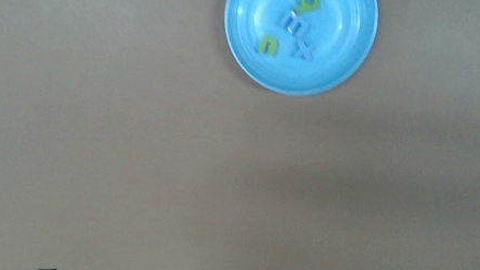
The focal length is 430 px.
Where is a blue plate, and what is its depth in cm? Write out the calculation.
Pixel: (302, 11)
Opposite edges: (225, 16), (377, 16)
Span in the image = 377 - 225 = 152 px
Physical span ~ 19.8 cm
Distance = focal length * physical span / span in the image = 430 * 19.8 / 152 = 56.0 cm
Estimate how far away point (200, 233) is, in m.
0.650
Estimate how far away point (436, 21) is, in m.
0.571
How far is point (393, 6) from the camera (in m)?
0.570
